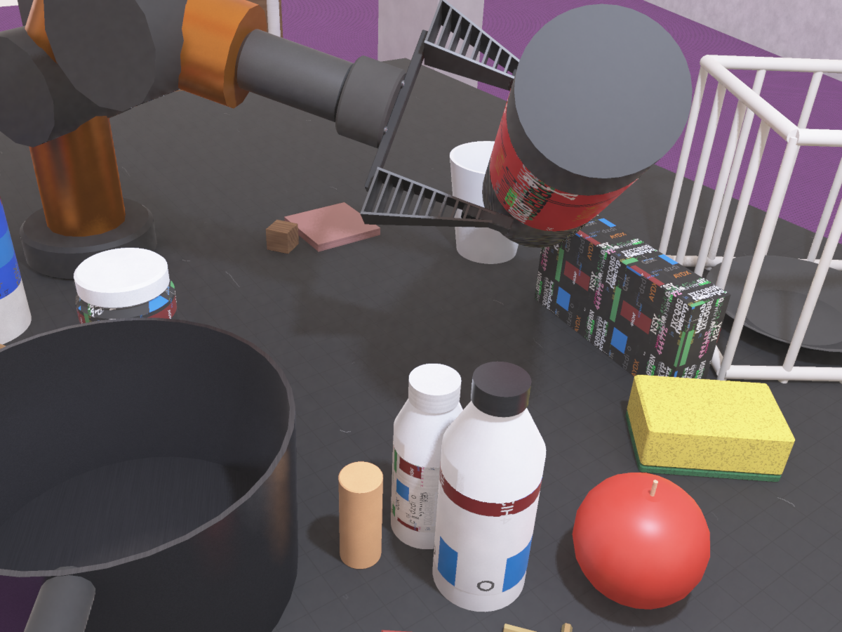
estimated depth of the sponge at (707, 428)	551 mm
true distance pixel (624, 161) to the cylinder at (360, 514)	243 mm
the box at (632, 301) camera range	646 mm
camera depth of pixel (160, 150)	1040 mm
z offset pixel (792, 195) from the bottle at (422, 451)	2121 mm
distance camera to the cylinder at (360, 514)	462 mm
est. distance the sponge at (707, 428) to the box at (632, 301)	133 mm
estimated depth of pixel (624, 161)	395 mm
